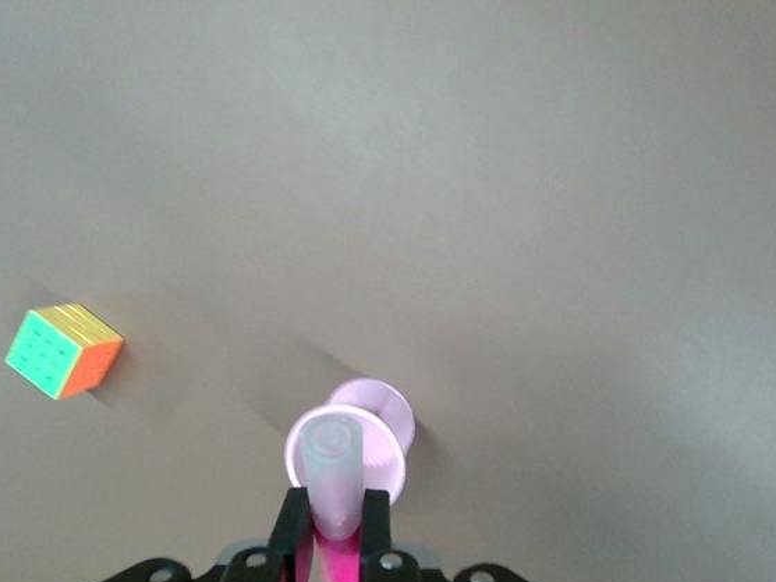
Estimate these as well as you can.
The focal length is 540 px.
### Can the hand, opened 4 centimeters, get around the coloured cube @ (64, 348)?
no

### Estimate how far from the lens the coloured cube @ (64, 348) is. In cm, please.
about 47.2 centimeters

